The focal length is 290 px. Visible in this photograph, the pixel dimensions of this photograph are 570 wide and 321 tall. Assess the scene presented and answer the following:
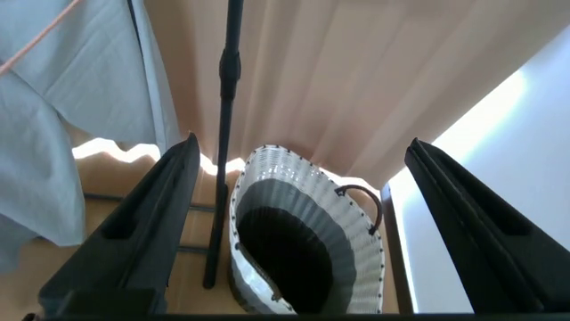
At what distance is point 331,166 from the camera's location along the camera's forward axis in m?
1.214

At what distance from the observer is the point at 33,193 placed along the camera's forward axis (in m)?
0.565

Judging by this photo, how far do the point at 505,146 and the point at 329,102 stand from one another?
0.493 meters

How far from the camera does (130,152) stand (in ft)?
3.604

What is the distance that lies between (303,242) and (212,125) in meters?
0.521

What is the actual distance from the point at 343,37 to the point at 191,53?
0.388 m

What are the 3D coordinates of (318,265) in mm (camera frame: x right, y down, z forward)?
(111, 354, 987)

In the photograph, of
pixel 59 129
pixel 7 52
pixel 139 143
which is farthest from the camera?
pixel 139 143

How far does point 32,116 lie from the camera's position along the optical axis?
0.475m

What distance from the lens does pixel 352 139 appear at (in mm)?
1050

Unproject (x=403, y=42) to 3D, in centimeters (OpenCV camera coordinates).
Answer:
(29.3, -29.8, 71.5)

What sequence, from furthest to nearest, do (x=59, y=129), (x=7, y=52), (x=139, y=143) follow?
(x=139, y=143), (x=59, y=129), (x=7, y=52)

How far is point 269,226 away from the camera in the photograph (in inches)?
40.02

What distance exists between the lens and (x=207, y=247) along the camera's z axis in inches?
39.76

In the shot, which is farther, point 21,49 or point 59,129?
point 59,129

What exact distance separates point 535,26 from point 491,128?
27.2 centimetres

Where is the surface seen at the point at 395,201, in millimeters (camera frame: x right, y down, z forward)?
(452, 161, 1189)

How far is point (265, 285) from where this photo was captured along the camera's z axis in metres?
0.593

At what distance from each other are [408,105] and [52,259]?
3.971 ft

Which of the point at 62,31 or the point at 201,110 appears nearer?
the point at 62,31

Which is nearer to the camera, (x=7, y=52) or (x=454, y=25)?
(x=7, y=52)

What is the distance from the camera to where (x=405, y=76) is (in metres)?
0.804

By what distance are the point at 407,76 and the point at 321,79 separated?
0.240m
